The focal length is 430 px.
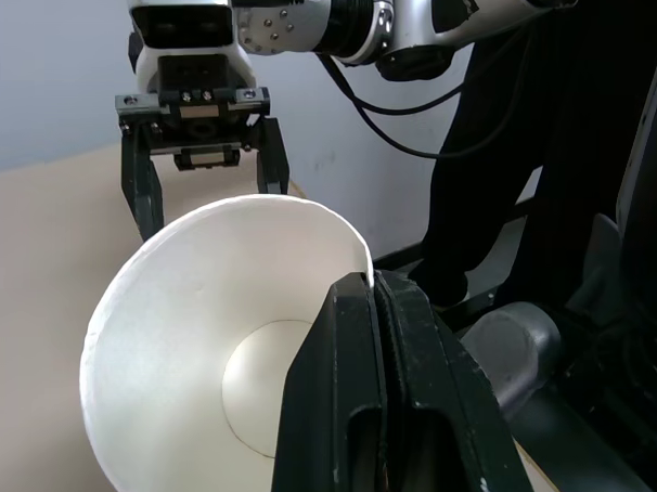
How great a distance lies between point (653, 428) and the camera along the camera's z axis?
14.01 inches

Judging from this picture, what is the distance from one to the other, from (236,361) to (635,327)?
34.6 centimetres

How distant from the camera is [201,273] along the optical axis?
12.3 centimetres

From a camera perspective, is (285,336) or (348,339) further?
(285,336)

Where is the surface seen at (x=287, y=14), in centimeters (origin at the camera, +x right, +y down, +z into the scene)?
(-2.9, -16.5, 30.3)

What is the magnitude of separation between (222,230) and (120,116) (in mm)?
168

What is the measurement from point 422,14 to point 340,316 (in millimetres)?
319

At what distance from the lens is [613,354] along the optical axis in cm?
37.4

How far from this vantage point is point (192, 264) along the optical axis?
0.391ft

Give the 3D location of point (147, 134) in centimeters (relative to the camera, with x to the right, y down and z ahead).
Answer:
(-10.5, -6.5, 24.6)

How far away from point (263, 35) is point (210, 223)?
0.831ft

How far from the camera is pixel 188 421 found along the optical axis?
12.5cm

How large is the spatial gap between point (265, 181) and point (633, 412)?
1.210 ft

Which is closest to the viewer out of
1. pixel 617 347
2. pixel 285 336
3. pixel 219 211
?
pixel 219 211

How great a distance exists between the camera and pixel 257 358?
153 millimetres

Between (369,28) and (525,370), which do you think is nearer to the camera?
(369,28)

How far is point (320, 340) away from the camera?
6.9 centimetres

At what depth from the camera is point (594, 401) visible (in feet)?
1.29

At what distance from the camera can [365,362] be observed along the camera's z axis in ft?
0.21

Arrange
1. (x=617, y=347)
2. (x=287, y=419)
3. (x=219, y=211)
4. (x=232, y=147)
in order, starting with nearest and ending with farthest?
(x=287, y=419), (x=219, y=211), (x=232, y=147), (x=617, y=347)

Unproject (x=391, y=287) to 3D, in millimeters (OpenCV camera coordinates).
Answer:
(12, 8, 81)

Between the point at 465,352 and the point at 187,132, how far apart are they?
0.23 meters

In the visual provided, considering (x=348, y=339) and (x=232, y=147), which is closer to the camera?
(x=348, y=339)
